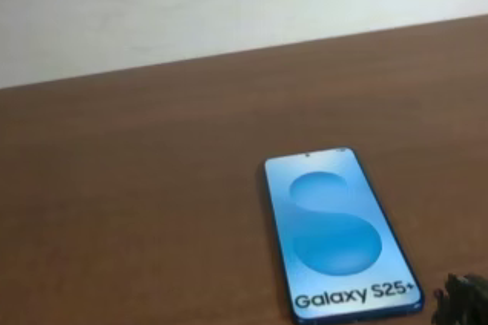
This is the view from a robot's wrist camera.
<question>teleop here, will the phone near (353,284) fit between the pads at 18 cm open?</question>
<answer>yep</answer>
